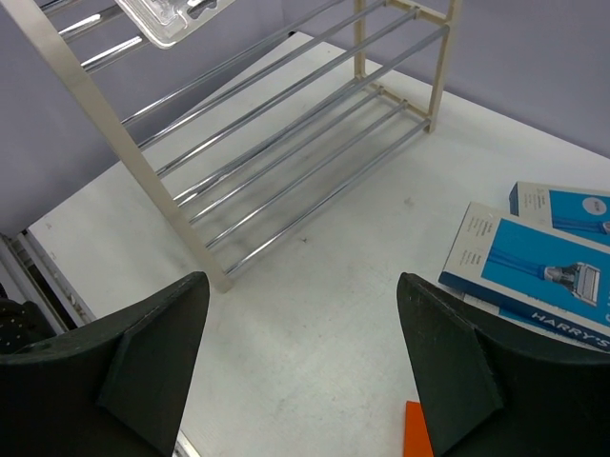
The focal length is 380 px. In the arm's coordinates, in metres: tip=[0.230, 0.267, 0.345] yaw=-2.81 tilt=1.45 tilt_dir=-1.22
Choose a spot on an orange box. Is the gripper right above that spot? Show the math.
Orange box: at (416, 431)
Spot straight below the gripper: (343, 404)
Error right in the image: about 0.077 m
Error up in the image: about -0.031 m
Image right, in the arm's axes = (cos(yaw), sin(yaw)) = (cos(-2.81), sin(-2.81)) = (-0.946, -0.326)
Image up, in the arm's axes = (-sin(yaw), cos(yaw)) = (0.326, -0.946)
Move = error right * image right + error up * image up = 0.077 * (-0.946, -0.326) + (-0.031) * (0.326, -0.946) = (-0.083, 0.004) m
New position = tip + move = (0.230, 0.267) + (-0.083, 0.004) = (0.147, 0.271) m
Length of the move = sqrt((-0.083)^2 + 0.004^2) = 0.083 m
Lined up (within 0.02 m)? 0.083 >= 0.02, so no
